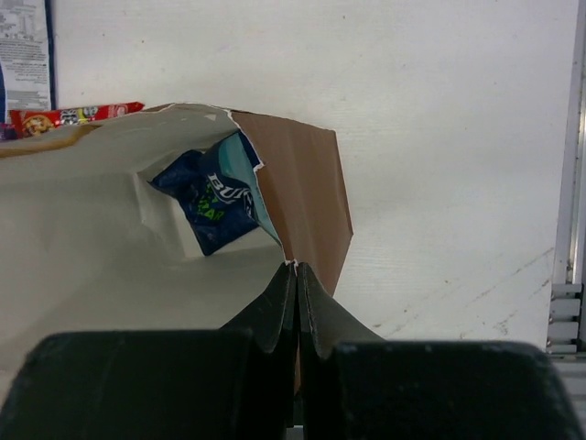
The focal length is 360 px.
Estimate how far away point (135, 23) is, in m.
0.404
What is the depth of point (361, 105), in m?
0.404
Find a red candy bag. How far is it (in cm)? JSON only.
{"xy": [31, 123], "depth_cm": 39.4}
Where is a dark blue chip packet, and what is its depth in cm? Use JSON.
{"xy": [214, 201], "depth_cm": 27.3}
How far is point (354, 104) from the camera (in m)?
0.404
